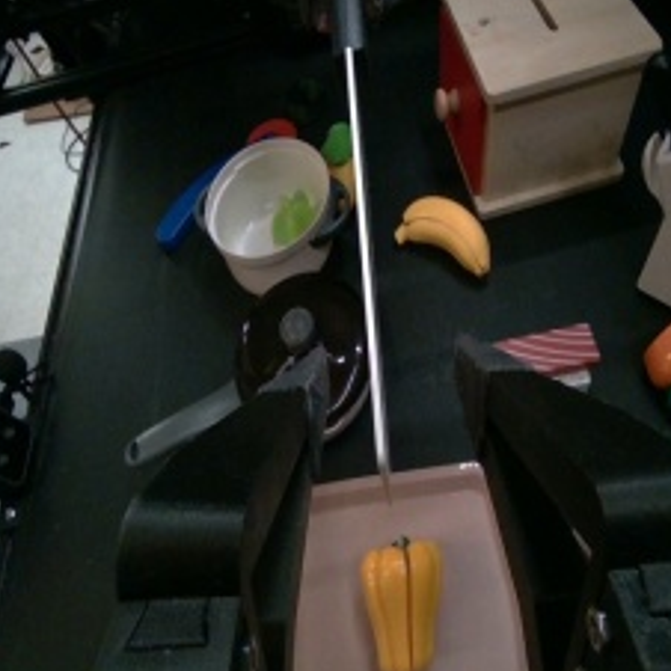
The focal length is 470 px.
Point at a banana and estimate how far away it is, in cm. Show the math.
Location: (429, 221)
Edge pixels: (404, 211), (488, 247)
Span in pixels = sqrt((488 - 404)**2 + (247 - 211)**2) = 91 px
Real span ~ 8.0 cm
Distance from the camera = focal length * real span / span in pixels = 470 * 8.0 / 91 = 41.3 cm
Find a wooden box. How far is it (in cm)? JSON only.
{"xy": [544, 57], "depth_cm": 36.8}
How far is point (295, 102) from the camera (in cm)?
55.4
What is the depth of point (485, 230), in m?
0.439
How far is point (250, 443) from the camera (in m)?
0.091
